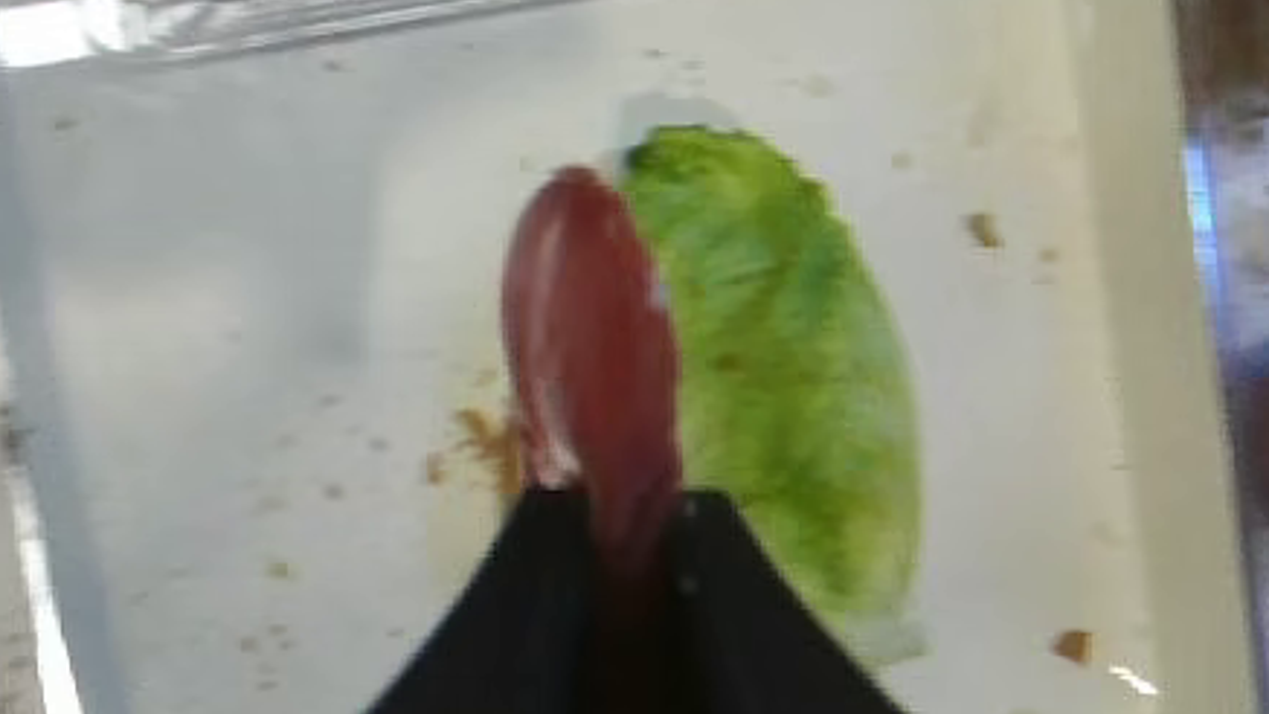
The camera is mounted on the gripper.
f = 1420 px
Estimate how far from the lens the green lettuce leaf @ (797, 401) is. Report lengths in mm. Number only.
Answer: 274
